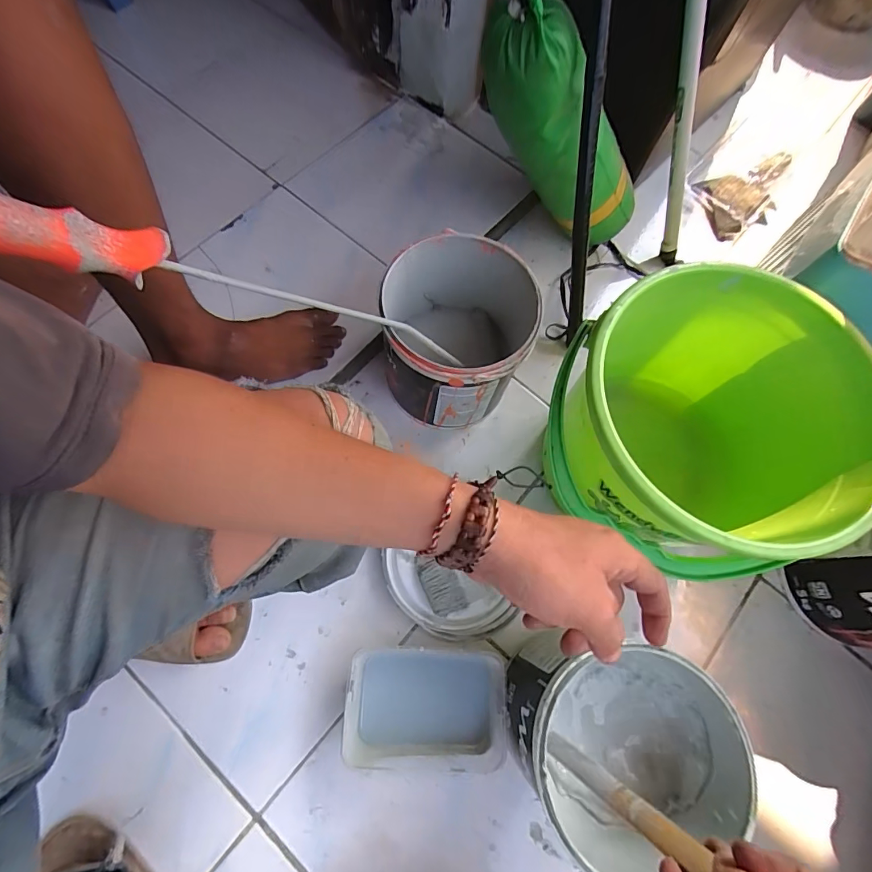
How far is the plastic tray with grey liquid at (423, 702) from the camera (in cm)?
49.9
